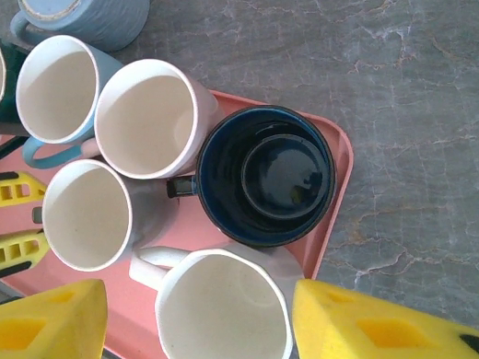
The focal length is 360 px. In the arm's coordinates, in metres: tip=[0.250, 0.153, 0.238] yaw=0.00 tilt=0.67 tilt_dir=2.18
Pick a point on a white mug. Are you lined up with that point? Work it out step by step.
White mug: at (99, 214)
Where the gripper would land if lowered vertically: (292, 235)
Gap right in the picture ~ -0.153 m
Gap up in the picture ~ 0.009 m
Picture right, in the arm's axes = (cos(yaw), sin(yaw)) = (cos(0.00), sin(0.00)) = (1.000, 0.000)
Picture up, in the arm's axes = (-sin(yaw), cos(yaw)) = (0.000, 1.000)
Move = gap right * picture right + gap up * picture up = -0.153 * (1.000, 0.000) + 0.009 * (0.000, 1.000) = (-0.153, 0.009) m
Goal = tip + move = (0.250, 0.153) + (-0.153, 0.009) = (0.097, 0.162) m
Length of the move = sqrt((-0.153)**2 + 0.009**2) = 0.153 m
Lined up (within 0.02 m)? 0.153 >= 0.02, so no
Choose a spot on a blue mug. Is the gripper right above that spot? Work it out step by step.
Blue mug: at (64, 72)
Where the gripper would land if lowered vertically: (292, 235)
Gap right in the picture ~ -0.179 m
Gap up in the picture ~ 0.124 m
Picture right, in the arm's axes = (cos(yaw), sin(yaw)) = (cos(0.00), sin(0.00)) = (1.000, 0.000)
Picture up, in the arm's axes = (-sin(yaw), cos(yaw)) = (0.000, 1.000)
Move = gap right * picture right + gap up * picture up = -0.179 * (1.000, 0.000) + 0.124 * (0.000, 1.000) = (-0.179, 0.124) m
Goal = tip + move = (0.250, 0.153) + (-0.179, 0.124) = (0.071, 0.277) m
Length of the move = sqrt((-0.179)**2 + 0.124**2) = 0.218 m
Lined up (within 0.02 m)? 0.218 >= 0.02, so no
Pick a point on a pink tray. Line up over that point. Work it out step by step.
Pink tray: at (133, 339)
Where the gripper would land if lowered vertically: (292, 235)
Gap right in the picture ~ -0.171 m
Gap up in the picture ~ -0.118 m
Picture right, in the arm's axes = (cos(yaw), sin(yaw)) = (cos(0.00), sin(0.00)) = (1.000, 0.000)
Picture up, in the arm's axes = (-sin(yaw), cos(yaw)) = (0.000, 1.000)
Move = gap right * picture right + gap up * picture up = -0.171 * (1.000, 0.000) + (-0.118) * (0.000, 1.000) = (-0.171, -0.118) m
Goal = tip + move = (0.250, 0.153) + (-0.171, -0.118) = (0.079, 0.035) m
Length of the move = sqrt((-0.171)**2 + (-0.118)**2) = 0.208 m
Lined up before the move (within 0.02 m)? 0.208 >= 0.02, so no
